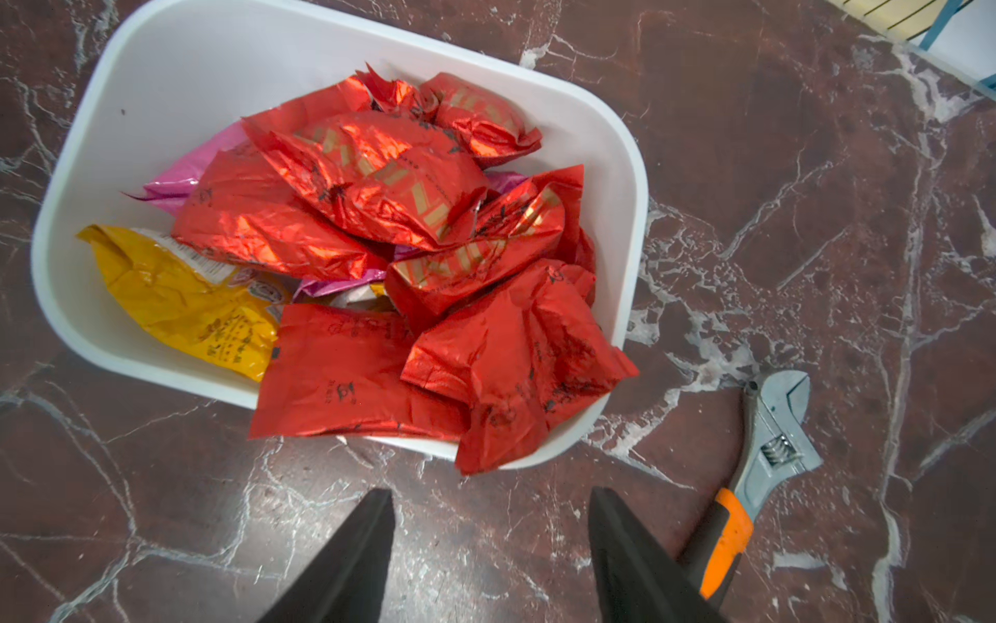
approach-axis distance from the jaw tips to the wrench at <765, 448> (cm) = 9.1
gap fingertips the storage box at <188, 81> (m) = 0.229
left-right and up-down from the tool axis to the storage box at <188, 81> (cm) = 15.1 left, then 10.4 up
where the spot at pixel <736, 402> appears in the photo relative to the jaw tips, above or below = above
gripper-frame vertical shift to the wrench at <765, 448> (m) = 0.076 down
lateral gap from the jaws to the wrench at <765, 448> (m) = 0.165 right
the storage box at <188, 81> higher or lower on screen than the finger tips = higher
